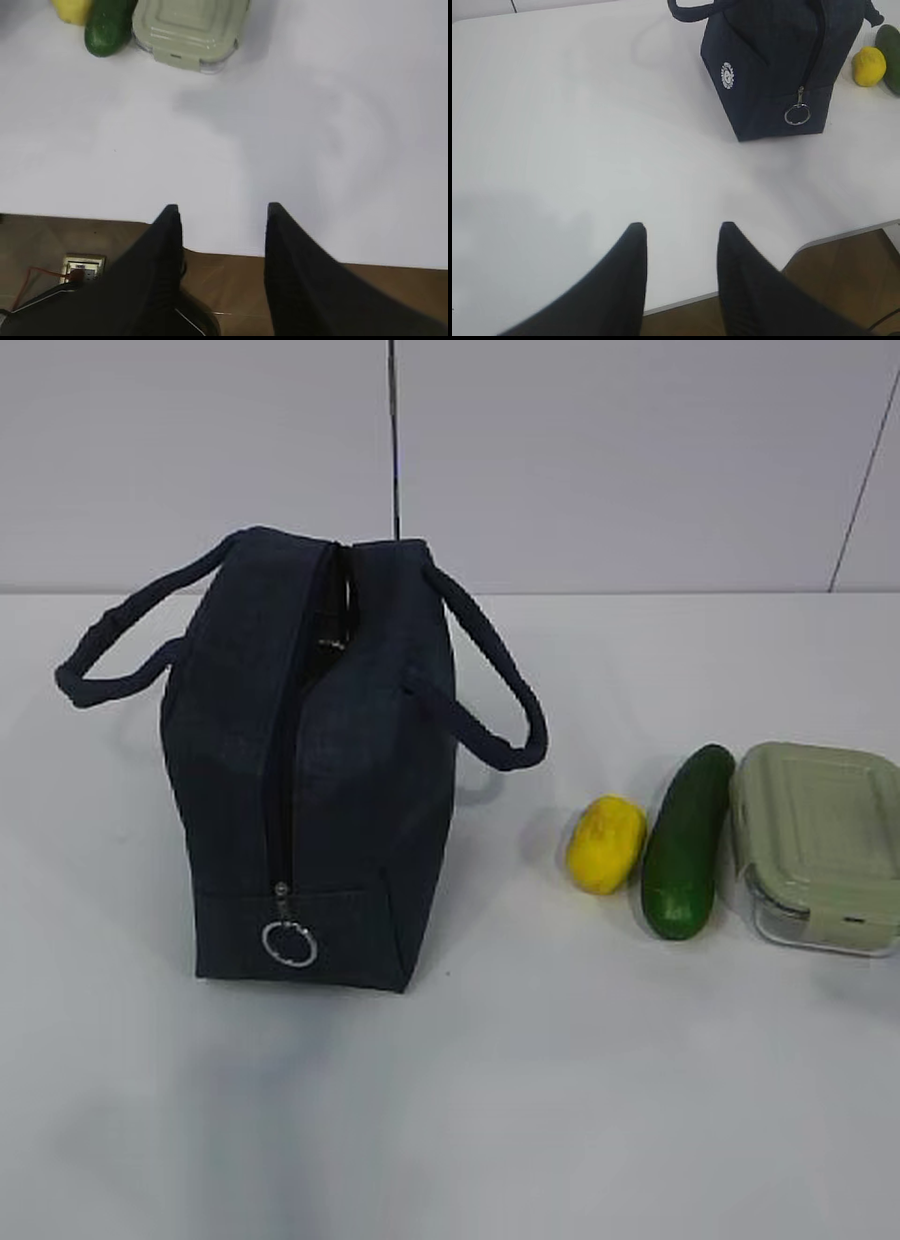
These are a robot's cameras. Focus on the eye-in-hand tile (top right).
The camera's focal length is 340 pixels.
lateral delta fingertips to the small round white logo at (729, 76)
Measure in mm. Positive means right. 57
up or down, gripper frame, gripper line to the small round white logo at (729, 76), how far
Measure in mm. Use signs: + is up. 18
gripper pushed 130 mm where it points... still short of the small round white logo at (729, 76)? yes
